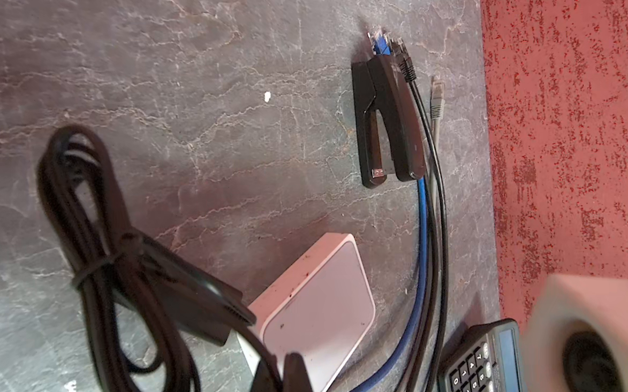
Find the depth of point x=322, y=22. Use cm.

About 28.7cm.

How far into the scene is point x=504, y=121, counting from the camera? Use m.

About 0.626m.

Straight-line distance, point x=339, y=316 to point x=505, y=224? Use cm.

About 47.5cm.

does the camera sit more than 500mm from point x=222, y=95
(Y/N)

N.

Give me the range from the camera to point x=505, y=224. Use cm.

About 62.9cm.

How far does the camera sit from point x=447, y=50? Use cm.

About 47.6cm.

